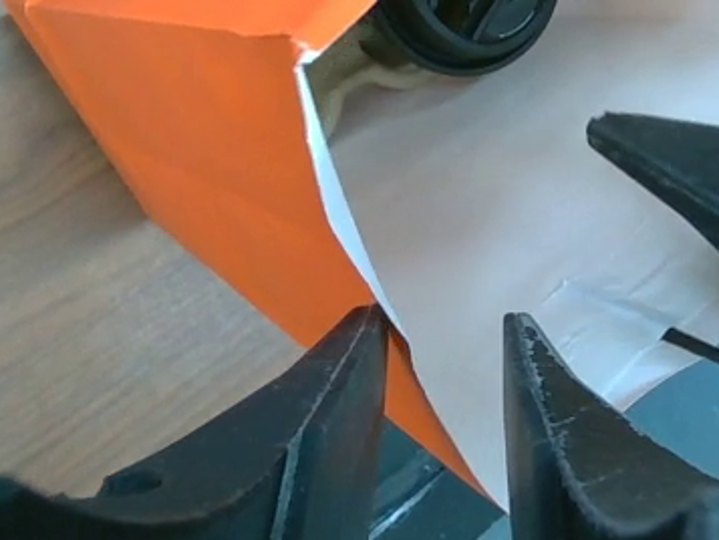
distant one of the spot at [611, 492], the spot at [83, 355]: The spot at [83, 355]
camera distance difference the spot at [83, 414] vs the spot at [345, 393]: 28cm
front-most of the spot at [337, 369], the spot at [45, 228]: The spot at [337, 369]
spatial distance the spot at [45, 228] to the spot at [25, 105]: 5cm
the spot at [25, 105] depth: 36cm
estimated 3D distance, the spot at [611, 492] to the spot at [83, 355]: 35cm
